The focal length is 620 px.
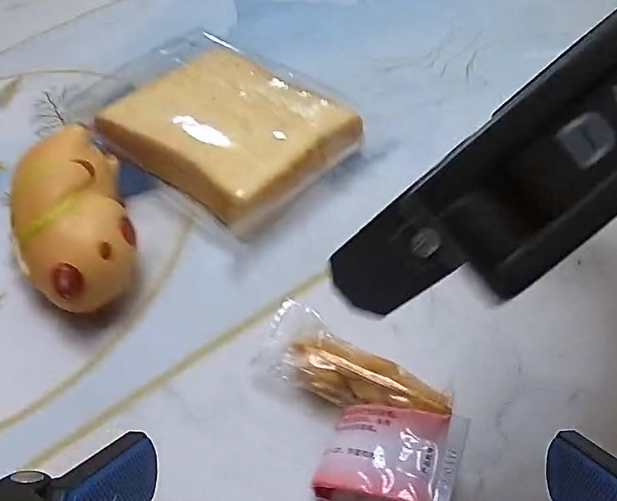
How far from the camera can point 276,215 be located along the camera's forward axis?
264 mm

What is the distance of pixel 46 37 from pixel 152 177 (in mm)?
183

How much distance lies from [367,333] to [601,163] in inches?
5.77

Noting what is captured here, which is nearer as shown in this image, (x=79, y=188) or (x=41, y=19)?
(x=79, y=188)

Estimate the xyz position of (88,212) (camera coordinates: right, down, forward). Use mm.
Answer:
(-80, -14, 214)

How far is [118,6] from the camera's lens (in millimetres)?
402

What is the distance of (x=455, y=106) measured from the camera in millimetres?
315

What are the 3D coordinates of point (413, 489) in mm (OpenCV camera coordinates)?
(28, 65, 159)

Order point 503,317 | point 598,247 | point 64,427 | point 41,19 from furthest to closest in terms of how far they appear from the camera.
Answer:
point 41,19, point 598,247, point 503,317, point 64,427

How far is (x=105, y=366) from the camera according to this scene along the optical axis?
218 mm

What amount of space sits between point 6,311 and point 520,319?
208 millimetres

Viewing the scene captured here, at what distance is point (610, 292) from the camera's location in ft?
0.77

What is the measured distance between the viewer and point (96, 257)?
0.686ft

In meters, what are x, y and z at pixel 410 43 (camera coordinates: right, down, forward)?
(0.061, -0.127, 0.358)

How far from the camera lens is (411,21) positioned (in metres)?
0.38

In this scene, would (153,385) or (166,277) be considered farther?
(166,277)

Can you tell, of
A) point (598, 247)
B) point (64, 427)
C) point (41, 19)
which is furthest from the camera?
point (41, 19)

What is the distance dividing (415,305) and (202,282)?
8.4 cm

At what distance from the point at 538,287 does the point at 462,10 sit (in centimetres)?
23.6

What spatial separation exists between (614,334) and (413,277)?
5.49 inches

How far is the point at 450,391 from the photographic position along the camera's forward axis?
0.21 meters

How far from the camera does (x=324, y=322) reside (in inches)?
9.00

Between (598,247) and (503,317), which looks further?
(598,247)
